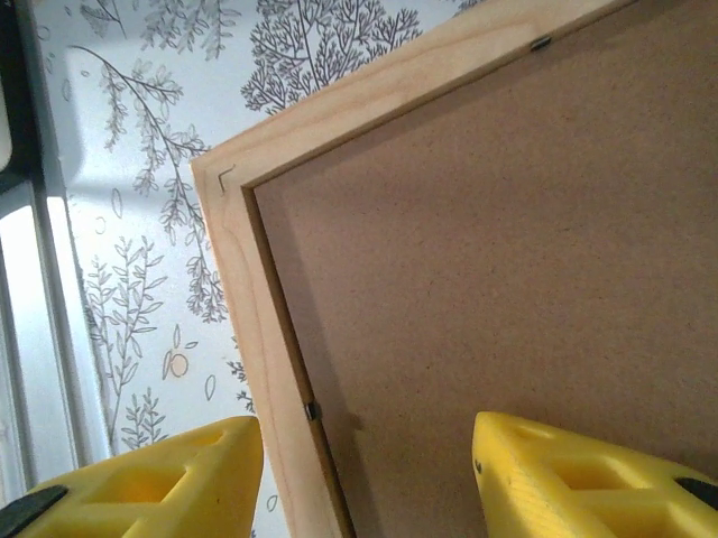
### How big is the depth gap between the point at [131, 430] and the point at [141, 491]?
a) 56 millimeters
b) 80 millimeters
b) 80 millimeters

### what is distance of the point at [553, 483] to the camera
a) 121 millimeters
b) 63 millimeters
b) 63 millimeters

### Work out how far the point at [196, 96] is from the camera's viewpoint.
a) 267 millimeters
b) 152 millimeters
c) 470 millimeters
b) 152 millimeters

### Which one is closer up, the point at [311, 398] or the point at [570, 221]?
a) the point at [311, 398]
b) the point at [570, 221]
b) the point at [570, 221]

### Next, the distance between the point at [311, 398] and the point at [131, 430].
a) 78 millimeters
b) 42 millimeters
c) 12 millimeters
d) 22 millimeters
a) 78 millimeters

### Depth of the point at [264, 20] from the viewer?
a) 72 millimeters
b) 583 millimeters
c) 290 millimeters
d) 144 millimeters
d) 144 millimeters

